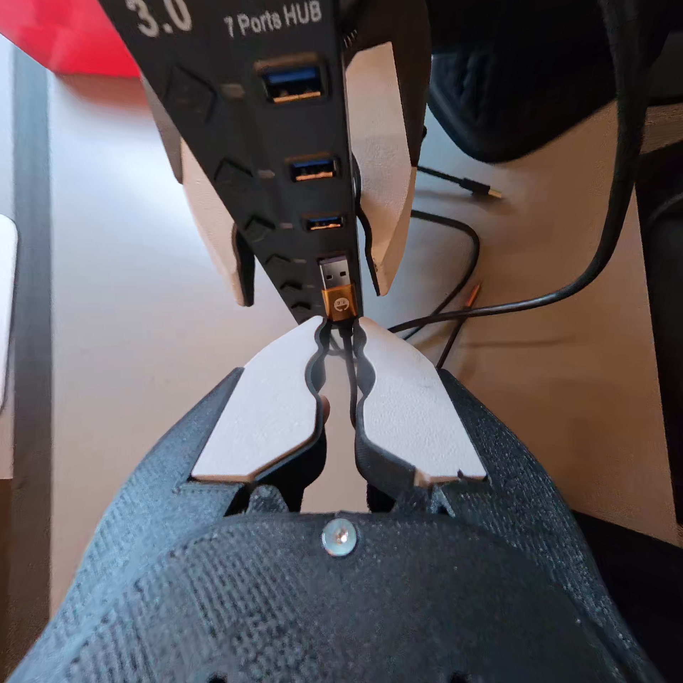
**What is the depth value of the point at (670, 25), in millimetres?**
Close to 219 mm.

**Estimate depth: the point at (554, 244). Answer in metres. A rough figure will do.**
0.25 m or so.

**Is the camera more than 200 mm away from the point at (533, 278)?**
yes

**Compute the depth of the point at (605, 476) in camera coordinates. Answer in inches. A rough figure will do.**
Roughly 9 in from the viewpoint.

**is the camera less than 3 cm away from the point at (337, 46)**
no

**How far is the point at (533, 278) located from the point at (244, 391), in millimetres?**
Around 264 mm.

